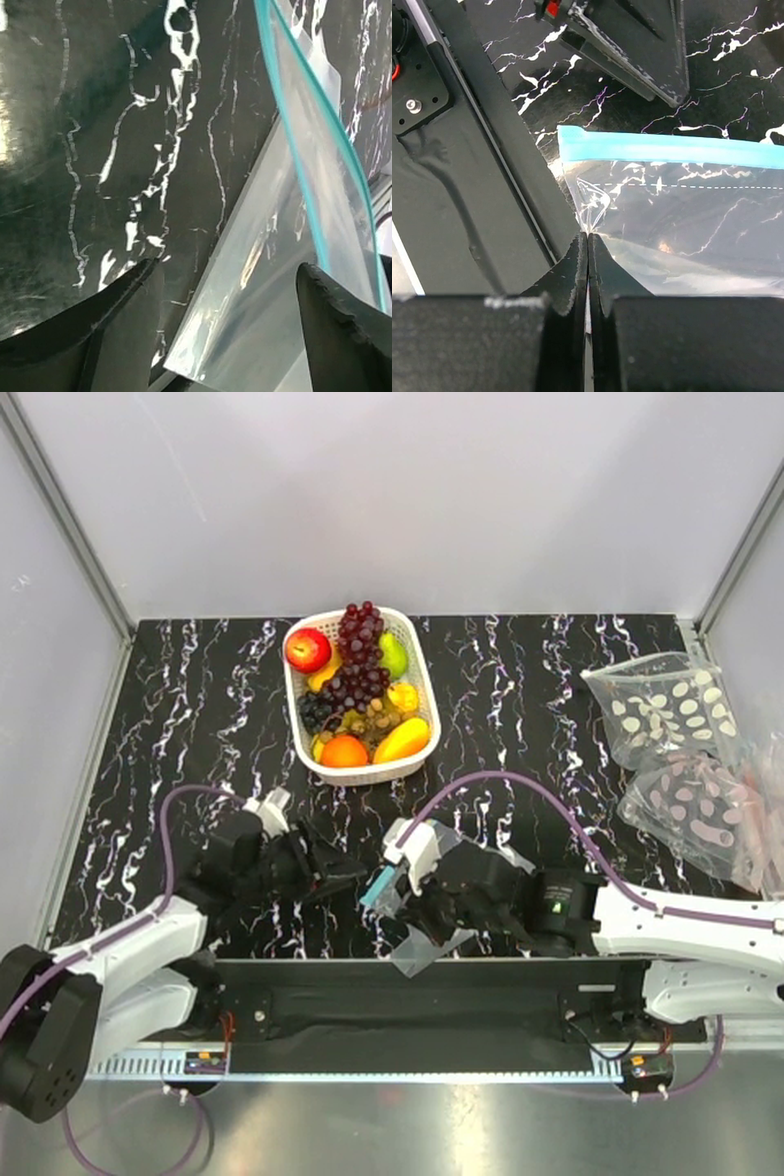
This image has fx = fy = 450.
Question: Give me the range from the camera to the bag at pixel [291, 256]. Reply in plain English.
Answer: The camera is separated from the bag at pixel [291, 256] by 41.2 centimetres.

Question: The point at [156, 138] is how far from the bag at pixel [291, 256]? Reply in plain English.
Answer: The bag at pixel [291, 256] and the point at [156, 138] are 24.2 centimetres apart.

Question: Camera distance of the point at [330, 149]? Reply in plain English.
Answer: The point at [330, 149] is at a depth of 18.5 centimetres.

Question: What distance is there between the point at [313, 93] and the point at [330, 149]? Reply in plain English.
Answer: The 3D distance between the point at [313, 93] and the point at [330, 149] comes to 2.7 centimetres.

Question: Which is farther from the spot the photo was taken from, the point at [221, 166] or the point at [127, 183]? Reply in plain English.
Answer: In this photo, of the point at [221, 166] and the point at [127, 183], the more distant one is the point at [221, 166].

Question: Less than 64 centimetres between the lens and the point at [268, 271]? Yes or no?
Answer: Yes

